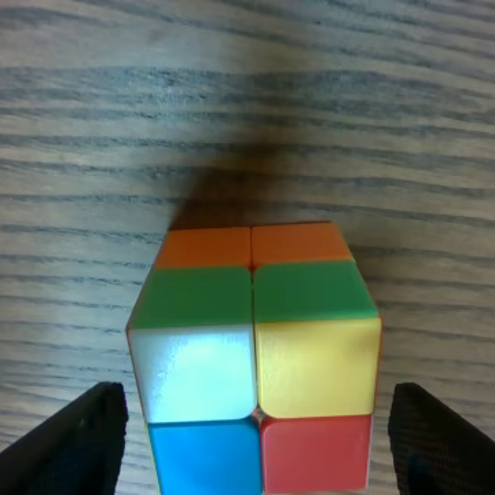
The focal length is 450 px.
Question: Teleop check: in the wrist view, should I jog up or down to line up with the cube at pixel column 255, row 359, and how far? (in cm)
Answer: Up 1.6 cm.

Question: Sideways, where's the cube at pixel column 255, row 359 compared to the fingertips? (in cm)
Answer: Right 0.1 cm.

